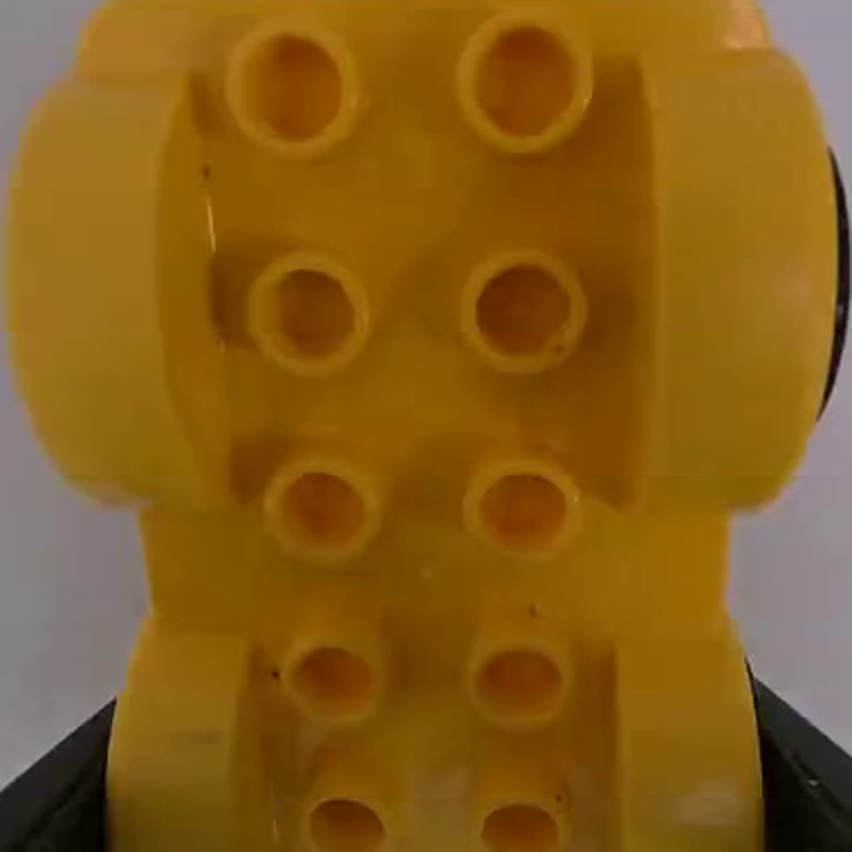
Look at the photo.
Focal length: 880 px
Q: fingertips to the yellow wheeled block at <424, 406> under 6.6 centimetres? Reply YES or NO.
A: YES
